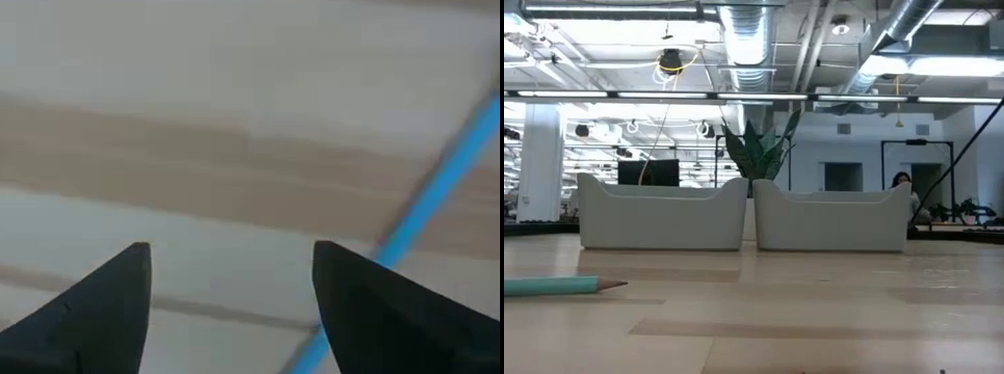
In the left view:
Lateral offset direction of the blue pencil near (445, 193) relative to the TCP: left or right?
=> right
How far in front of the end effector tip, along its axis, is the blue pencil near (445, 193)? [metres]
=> 0.061
